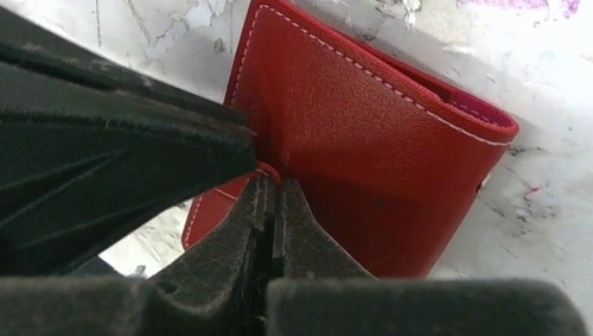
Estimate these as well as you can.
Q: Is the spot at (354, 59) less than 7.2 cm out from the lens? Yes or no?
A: No
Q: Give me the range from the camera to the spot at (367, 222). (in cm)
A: ~14.1 cm
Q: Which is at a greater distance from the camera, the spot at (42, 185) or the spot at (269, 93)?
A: The spot at (269, 93)
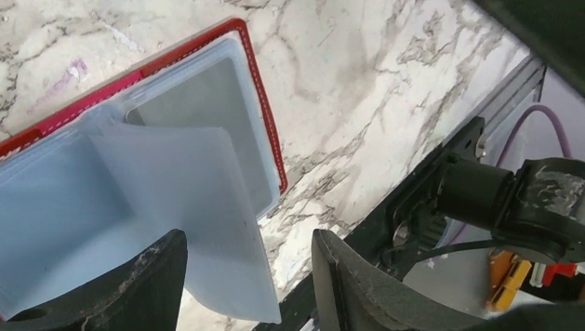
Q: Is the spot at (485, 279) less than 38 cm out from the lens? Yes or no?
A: No
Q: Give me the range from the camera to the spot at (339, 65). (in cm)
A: ~25.7 cm
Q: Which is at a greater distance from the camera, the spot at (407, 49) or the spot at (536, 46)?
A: The spot at (407, 49)
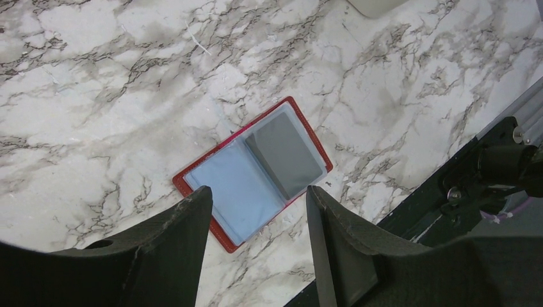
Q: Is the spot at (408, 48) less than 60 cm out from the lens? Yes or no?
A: Yes
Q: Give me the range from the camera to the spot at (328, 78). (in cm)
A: ~33.6 cm
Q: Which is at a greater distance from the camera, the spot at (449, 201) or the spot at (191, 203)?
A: The spot at (449, 201)
